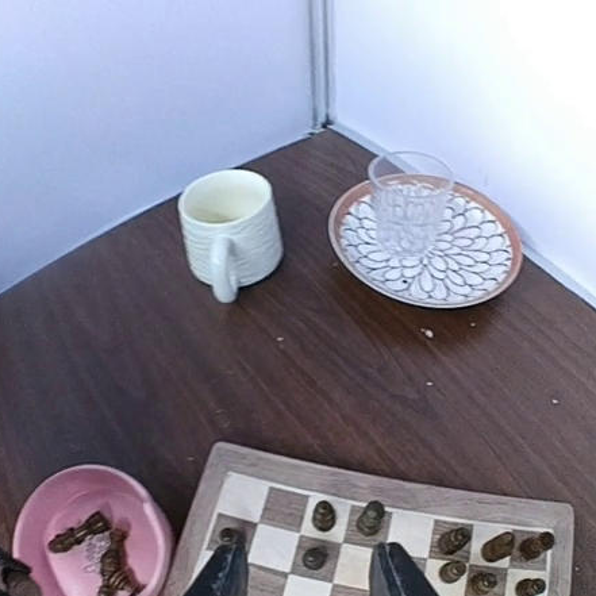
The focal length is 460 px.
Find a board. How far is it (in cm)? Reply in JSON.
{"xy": [254, 492], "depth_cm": 31.9}
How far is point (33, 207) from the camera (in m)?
0.513
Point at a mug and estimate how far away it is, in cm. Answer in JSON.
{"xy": [230, 226], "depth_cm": 41.0}
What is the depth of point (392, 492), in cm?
31.5
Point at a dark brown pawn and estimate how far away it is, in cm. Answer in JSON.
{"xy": [539, 543], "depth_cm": 25.5}
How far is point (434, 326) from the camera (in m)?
0.434
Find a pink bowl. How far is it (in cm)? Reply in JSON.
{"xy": [83, 489], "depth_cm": 32.9}
